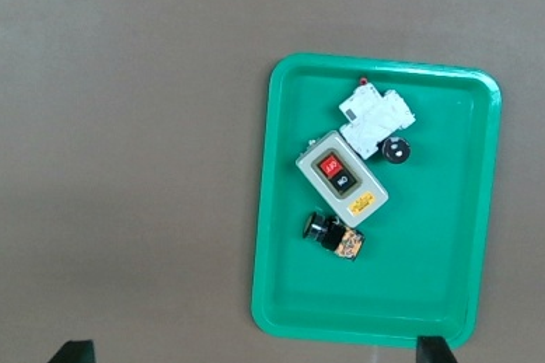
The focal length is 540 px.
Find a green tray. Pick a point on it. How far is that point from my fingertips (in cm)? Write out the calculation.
Where the fingertips would meet: pixel (259, 348), depth ≈ 16.4 cm
Green tray: pixel (411, 283), depth ≈ 65.4 cm
Ahead = object depth - fingertip depth = 65.4 - 16.4 = 49.0 cm
Right of the fingertips ≈ 15.3 cm
Down from the fingertips ≈ 10.7 cm
Distance = sqrt(ahead^2 + right^2 + down^2) = sqrt(49.0^2 + 15.3^2 + 10.7^2) = 52.4 cm
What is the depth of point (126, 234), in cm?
65.1
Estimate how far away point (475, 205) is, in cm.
62.4
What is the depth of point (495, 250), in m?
0.654
